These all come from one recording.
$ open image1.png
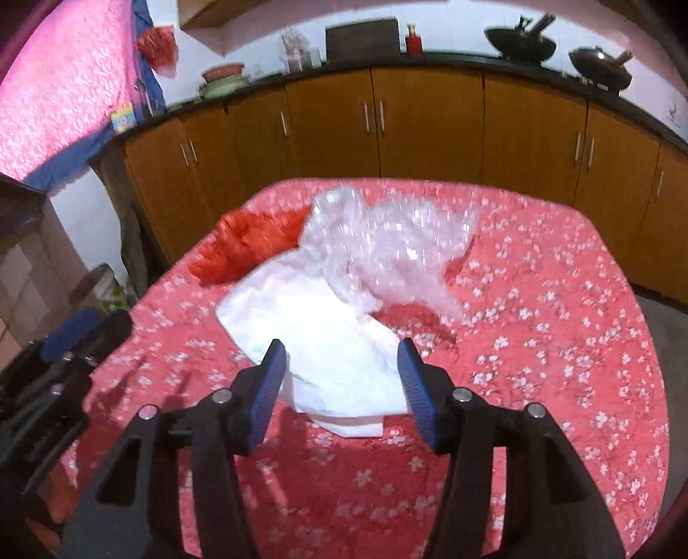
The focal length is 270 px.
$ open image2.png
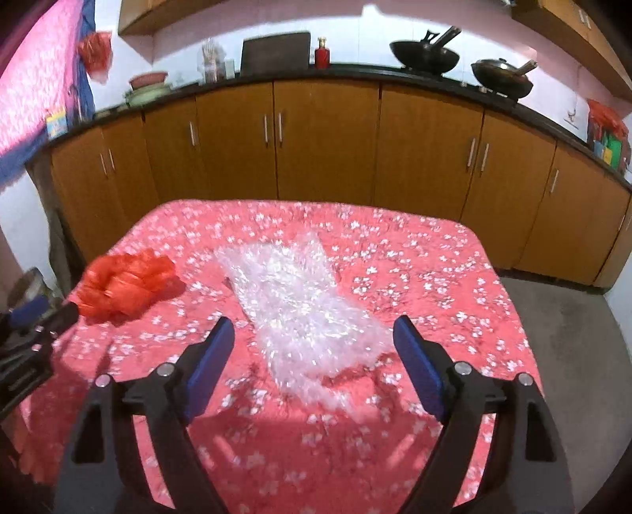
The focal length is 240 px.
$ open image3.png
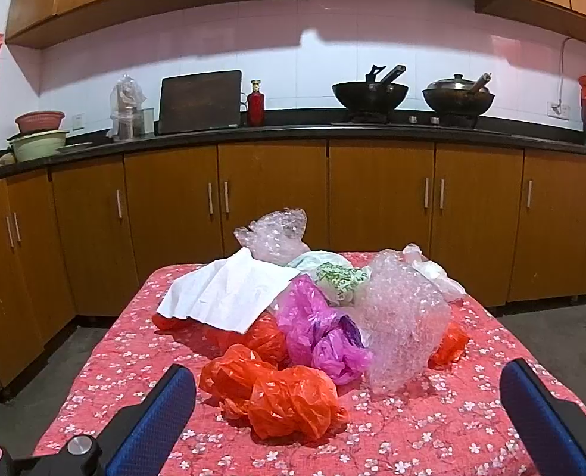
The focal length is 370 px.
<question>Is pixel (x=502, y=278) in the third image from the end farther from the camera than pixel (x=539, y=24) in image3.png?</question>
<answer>no</answer>
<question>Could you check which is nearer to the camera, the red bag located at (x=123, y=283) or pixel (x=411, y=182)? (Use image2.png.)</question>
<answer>the red bag located at (x=123, y=283)</answer>
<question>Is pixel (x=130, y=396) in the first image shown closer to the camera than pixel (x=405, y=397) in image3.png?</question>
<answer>yes</answer>
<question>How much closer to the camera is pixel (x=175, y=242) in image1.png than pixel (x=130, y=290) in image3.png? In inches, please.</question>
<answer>14.9 in</answer>
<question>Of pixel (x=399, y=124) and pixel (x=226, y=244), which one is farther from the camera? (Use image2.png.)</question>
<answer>pixel (x=399, y=124)</answer>
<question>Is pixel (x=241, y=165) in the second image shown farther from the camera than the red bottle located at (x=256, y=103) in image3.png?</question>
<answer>no</answer>
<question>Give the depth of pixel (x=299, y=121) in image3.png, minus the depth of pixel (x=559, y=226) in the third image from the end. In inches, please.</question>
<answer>57.1 in</answer>
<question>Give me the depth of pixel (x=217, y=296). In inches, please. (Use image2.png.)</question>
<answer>8.6 in</answer>
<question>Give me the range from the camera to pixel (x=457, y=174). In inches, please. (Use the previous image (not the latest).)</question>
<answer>29.1 in</answer>
